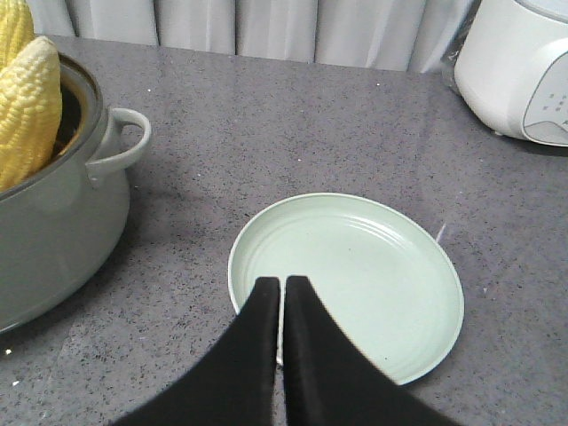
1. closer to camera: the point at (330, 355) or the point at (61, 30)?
The point at (330, 355).
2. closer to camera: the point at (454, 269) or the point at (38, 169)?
The point at (38, 169).
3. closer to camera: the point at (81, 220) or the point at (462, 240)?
The point at (81, 220).
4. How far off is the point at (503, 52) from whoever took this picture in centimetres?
Approx. 53.6 cm.
